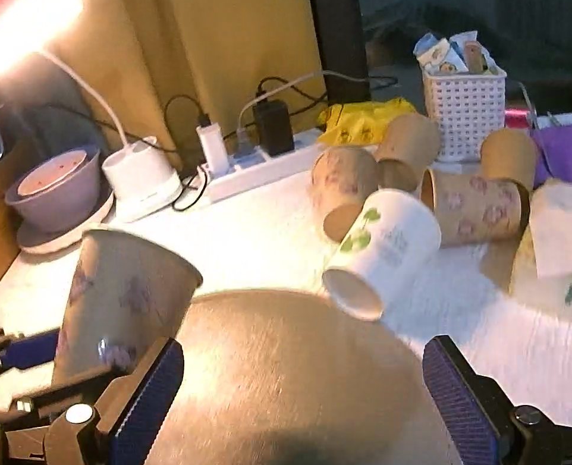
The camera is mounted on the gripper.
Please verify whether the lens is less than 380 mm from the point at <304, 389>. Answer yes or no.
yes

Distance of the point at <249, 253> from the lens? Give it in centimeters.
Estimated at 37.0 cm.

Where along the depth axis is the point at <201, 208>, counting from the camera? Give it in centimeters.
Approximately 46.3 cm.

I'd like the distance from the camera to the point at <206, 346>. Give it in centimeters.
27.7 cm from the camera.

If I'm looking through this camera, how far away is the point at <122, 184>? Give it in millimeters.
484 mm from the camera.

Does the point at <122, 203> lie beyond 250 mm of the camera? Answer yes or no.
yes

